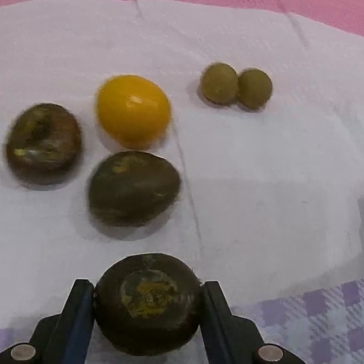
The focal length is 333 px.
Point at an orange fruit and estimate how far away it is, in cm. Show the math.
Location: (133, 110)
Opposite edges: (107, 79), (156, 140)
Size in the image = √((156 − 107)² + (140 − 79)²) = 78 px
Real size ≈ 3.9 cm
Distance = focal length × real size / size in the image = 333 × 3.9 / 78 = 16.7 cm
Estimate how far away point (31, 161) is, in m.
0.15
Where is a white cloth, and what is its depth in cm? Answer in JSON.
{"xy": [279, 172], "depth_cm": 18.0}
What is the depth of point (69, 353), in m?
0.08
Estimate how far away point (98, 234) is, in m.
0.16
